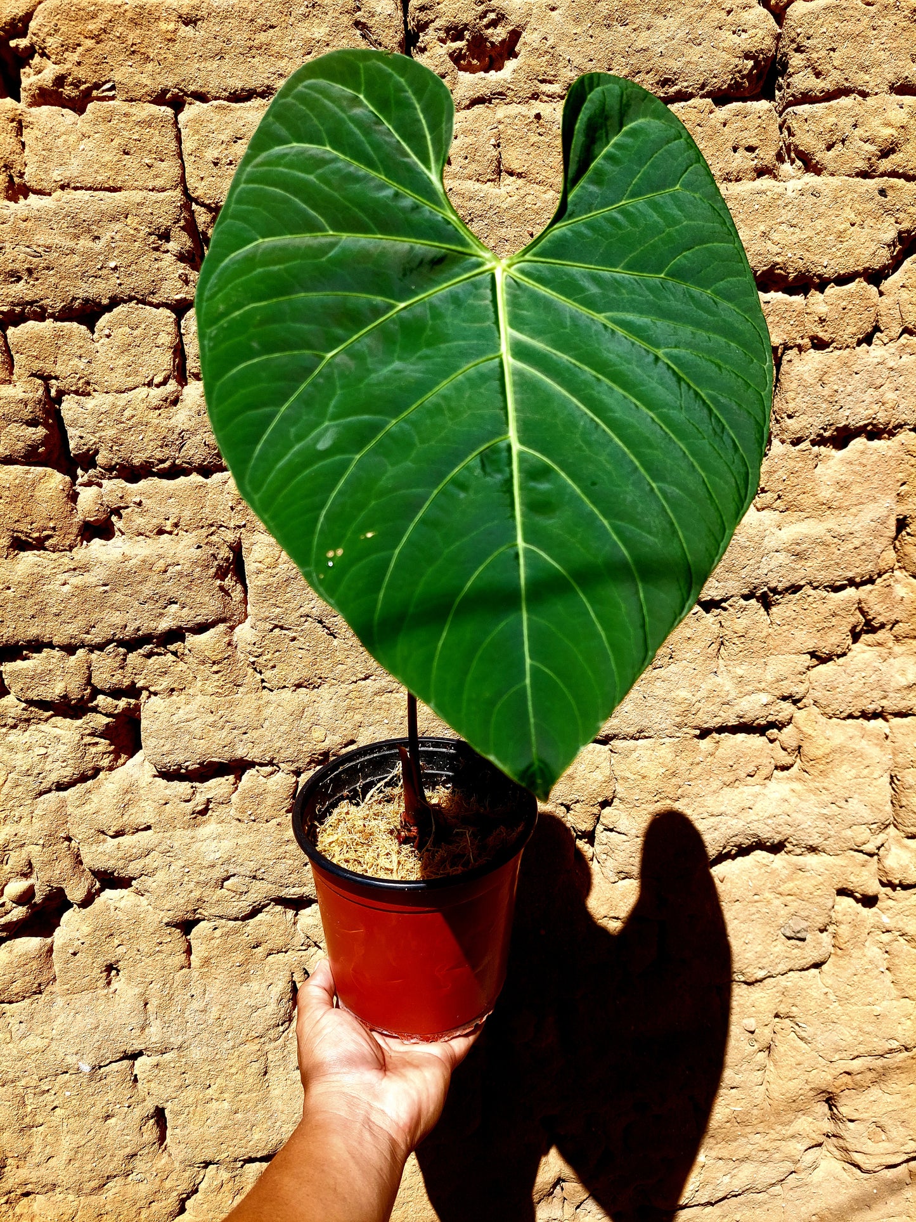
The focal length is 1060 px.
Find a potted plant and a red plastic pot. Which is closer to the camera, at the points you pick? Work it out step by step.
Potted plant: pixel (475, 461), depth ~ 46.9 cm
Red plastic pot: pixel (416, 921), depth ~ 62.5 cm
Depths: 46.9 < 62.5
Closer: potted plant
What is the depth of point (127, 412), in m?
0.718
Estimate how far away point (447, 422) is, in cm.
47.6
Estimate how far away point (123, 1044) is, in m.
0.830
